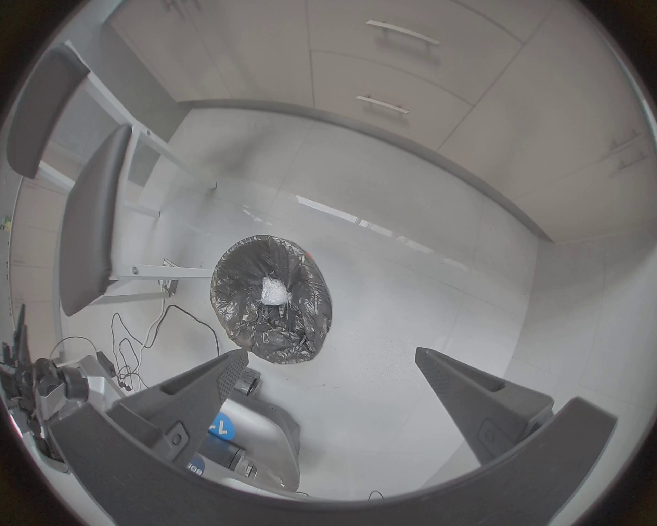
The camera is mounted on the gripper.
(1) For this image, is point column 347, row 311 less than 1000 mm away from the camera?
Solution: Yes
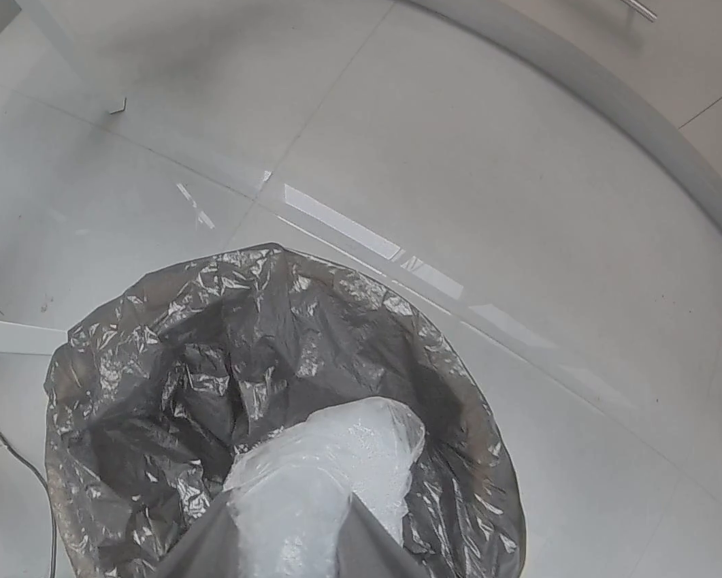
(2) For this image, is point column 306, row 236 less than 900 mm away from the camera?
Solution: Yes
